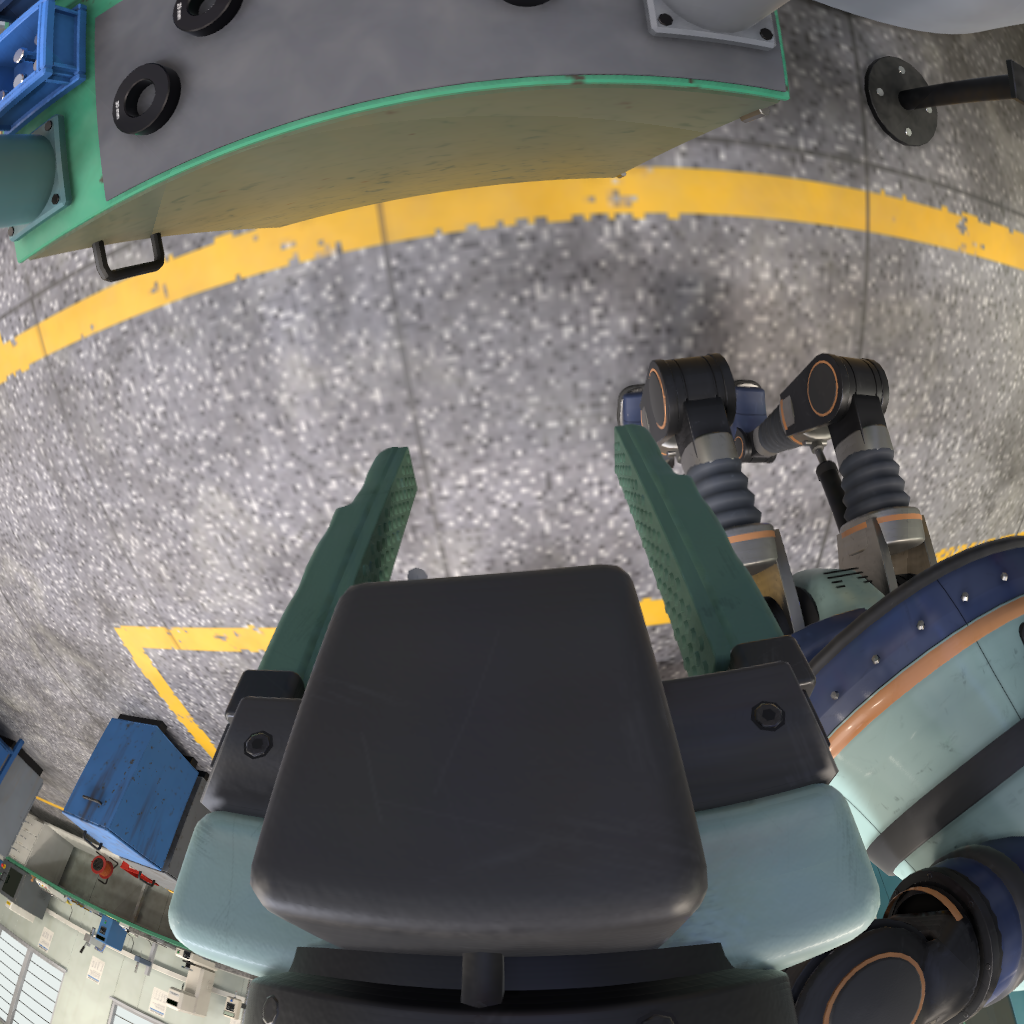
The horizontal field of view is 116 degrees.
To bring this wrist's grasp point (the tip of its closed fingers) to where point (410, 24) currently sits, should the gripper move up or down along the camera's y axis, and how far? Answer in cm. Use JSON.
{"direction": "up", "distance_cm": 29.6}

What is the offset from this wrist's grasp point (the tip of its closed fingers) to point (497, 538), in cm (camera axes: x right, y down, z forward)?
(-3.7, 8.6, 111.6)

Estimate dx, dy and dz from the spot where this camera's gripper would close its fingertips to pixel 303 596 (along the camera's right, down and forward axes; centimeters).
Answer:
(-4.5, 3.6, -6.6)

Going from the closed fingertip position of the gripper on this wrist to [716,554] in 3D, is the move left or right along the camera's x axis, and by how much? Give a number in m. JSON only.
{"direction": "right", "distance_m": 0.042}

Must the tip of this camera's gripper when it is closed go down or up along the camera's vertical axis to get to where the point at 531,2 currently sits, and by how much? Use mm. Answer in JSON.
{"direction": "up", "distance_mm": 301}

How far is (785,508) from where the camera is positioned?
48.83 inches

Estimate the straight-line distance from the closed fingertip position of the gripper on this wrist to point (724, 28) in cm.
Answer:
31.7

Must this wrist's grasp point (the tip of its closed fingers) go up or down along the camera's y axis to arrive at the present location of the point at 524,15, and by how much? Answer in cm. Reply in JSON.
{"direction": "up", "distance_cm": 29.8}

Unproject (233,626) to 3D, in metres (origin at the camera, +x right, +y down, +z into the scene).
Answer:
(-0.921, 0.379, 1.467)

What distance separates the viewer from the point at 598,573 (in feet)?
0.161

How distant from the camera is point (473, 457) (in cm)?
116.6

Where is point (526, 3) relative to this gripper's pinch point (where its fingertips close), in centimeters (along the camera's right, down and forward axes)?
(0.9, -30.2, 3.4)

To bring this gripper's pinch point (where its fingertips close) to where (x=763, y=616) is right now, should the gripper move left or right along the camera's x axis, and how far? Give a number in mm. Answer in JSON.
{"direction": "right", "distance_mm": 45}

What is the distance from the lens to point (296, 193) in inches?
19.76

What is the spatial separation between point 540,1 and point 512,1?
0.018 meters

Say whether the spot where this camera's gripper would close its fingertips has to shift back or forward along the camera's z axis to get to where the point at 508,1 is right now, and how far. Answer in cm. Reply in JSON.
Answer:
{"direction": "forward", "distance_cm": 3.5}

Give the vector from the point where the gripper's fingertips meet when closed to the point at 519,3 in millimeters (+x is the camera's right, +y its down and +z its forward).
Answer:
(4, -303, 35)

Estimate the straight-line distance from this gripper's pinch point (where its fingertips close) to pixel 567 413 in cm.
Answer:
97.2
